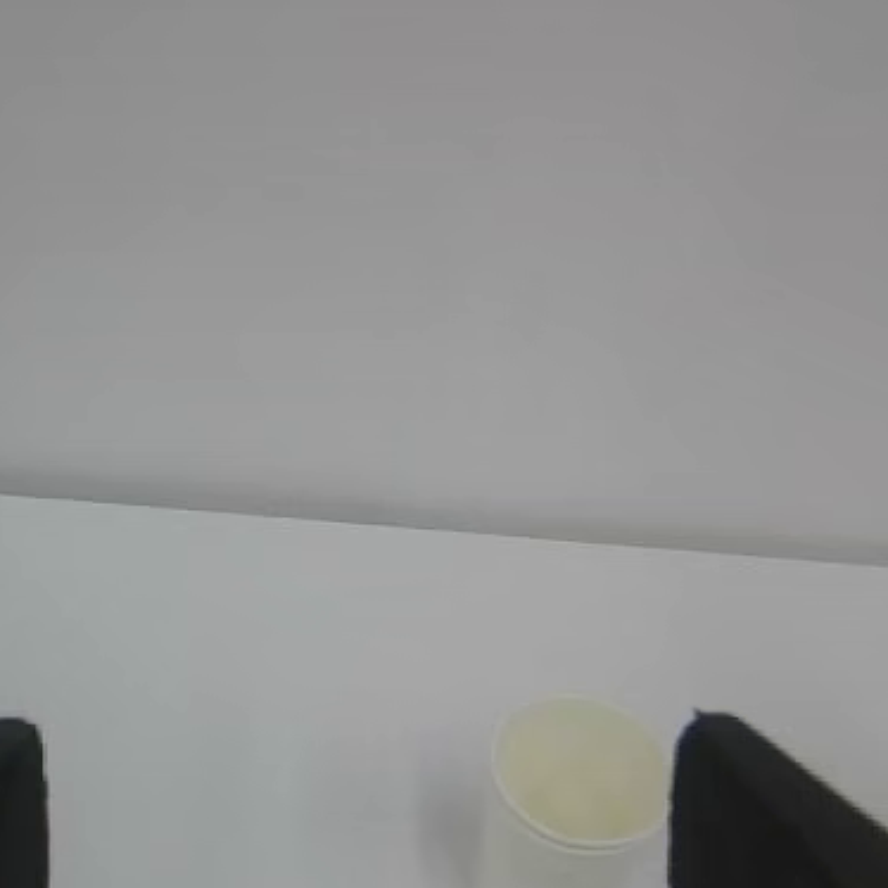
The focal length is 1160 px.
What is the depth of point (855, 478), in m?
0.672
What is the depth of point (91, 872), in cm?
47.4
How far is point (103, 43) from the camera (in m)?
0.500
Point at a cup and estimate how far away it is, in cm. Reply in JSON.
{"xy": [573, 808], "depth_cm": 45.0}
